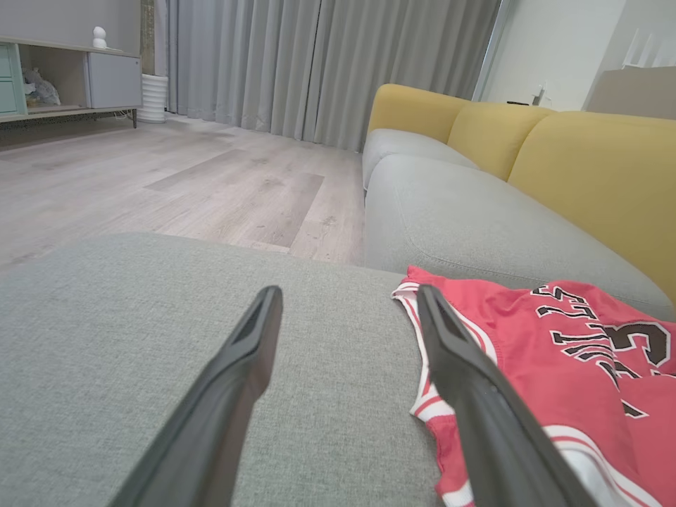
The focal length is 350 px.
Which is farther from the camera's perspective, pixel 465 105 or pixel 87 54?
pixel 465 105

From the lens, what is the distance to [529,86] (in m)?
2.162

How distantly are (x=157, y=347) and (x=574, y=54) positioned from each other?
2301mm

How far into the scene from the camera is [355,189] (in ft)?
7.225

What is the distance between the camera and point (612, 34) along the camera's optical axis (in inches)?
58.01

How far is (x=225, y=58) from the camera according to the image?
10.772 ft

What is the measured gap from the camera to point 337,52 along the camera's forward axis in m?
3.216

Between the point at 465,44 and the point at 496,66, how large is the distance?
19.40 inches

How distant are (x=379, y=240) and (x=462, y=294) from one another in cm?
46.7

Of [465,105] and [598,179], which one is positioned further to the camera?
[465,105]

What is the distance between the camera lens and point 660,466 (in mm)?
190

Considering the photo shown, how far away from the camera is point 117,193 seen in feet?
4.701

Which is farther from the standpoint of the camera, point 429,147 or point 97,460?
point 429,147

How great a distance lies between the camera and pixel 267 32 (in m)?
3.181

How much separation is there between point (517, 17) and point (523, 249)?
2.788 metres

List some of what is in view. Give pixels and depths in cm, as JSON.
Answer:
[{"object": "jersey", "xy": [601, 394], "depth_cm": 20.1}]

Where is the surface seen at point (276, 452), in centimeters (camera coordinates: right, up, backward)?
(-3.3, -10.7, -18.0)

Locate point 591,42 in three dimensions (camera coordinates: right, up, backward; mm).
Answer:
(1221, 1022, -1615)
